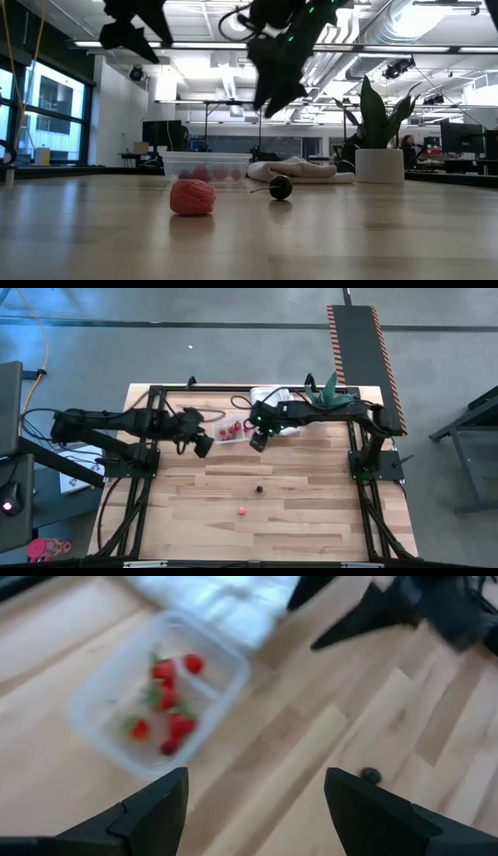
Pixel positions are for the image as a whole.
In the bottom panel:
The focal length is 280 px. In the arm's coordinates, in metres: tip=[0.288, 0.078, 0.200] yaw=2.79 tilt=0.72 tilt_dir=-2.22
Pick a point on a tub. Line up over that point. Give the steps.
Tub: at (113, 699)
Going straight down, the gripper lands at: (198, 813)
Error right in the picture ≈ -0.104 m
Error up in the picture ≈ 0.123 m
Picture right, in the arm's axes = (cos(yaw), sin(yaw)) = (cos(2.79), sin(2.79)) = (-0.939, 0.344)
Picture up, in the arm's axes = (-sin(yaw), cos(yaw)) = (-0.344, -0.939)
Move = error right × picture right + error up × picture up = -0.104 × (-0.939, 0.344) + 0.123 × (-0.344, -0.939) = (0.055, -0.151) m
Goal = tip + move = (0.288, 0.078) + (0.055, -0.151) = (0.343, -0.073) m
Distance to move = √(0.055² + (-0.151)²) = 0.161 m
Lined up already (within 0.02 m)? 0.161 ≥ 0.02, so no
